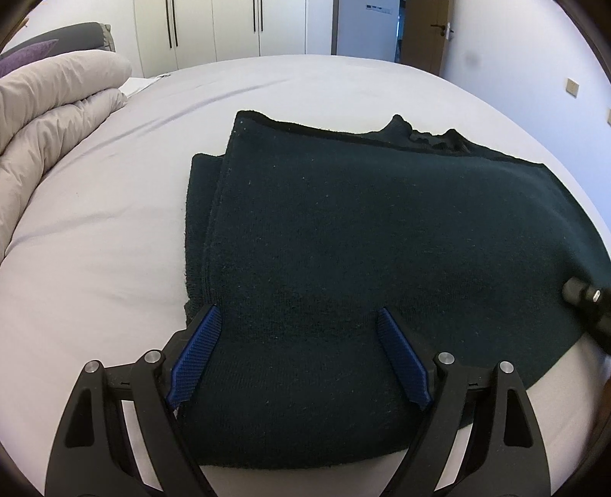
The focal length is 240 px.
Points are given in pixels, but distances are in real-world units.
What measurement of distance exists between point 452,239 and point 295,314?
0.370 feet

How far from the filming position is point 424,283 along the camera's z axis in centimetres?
12.6

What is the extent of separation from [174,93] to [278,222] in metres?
0.57

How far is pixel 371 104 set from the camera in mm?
313

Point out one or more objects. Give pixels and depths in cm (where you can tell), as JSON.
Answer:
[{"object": "dark green knit garment", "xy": [362, 248], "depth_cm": 13.8}, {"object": "rolled beige duvet", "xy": [49, 114]}, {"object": "white bed", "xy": [114, 228]}, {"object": "door", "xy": [432, 32]}]

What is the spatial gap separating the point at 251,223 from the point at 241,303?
5.0 centimetres

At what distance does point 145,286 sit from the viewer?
0.432 feet

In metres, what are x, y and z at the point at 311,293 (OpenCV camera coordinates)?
(0.003, 0.023, 0.121)

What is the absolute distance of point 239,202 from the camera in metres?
0.15

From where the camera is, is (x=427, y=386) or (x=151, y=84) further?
(x=151, y=84)

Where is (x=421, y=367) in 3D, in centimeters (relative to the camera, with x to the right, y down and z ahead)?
(4.2, 4.3, 7.0)

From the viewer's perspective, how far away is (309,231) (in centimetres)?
14.2

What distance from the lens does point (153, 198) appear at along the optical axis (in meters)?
0.18

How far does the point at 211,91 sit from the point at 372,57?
3.23 meters

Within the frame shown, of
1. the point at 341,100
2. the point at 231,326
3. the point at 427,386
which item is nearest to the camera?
the point at 427,386

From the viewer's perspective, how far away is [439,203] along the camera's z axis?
15.6 cm

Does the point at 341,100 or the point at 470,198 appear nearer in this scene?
the point at 470,198

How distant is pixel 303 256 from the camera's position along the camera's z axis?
0.13m
